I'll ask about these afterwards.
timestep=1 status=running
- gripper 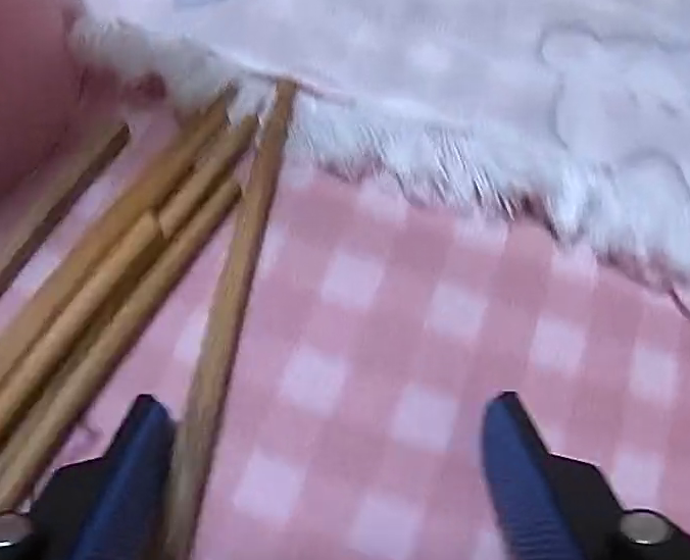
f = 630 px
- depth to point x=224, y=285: 13.7 cm.
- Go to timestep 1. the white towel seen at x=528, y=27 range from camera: 17.7 cm.
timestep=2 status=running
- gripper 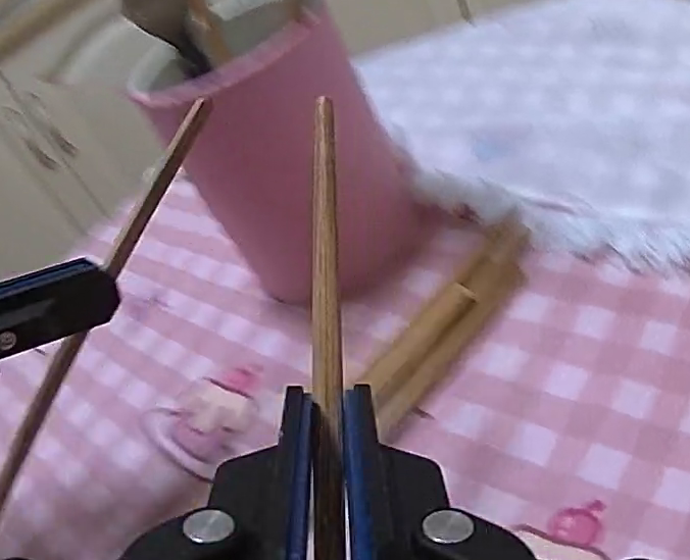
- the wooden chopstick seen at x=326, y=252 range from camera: 14.1 cm.
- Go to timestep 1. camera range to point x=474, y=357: 13.2 cm.
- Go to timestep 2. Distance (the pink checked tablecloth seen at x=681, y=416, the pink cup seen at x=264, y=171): 16.1 cm.
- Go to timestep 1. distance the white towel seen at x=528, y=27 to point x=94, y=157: 13.2 cm.
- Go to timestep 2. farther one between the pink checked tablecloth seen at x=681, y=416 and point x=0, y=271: Point x=0, y=271.
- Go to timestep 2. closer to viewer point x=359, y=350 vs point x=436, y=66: Point x=359, y=350.
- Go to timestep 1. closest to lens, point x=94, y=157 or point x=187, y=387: Point x=187, y=387.
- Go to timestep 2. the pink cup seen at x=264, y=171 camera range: 22.0 cm.
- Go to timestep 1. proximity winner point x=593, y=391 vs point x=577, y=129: Point x=593, y=391.
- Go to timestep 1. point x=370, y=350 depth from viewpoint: 13.2 cm.
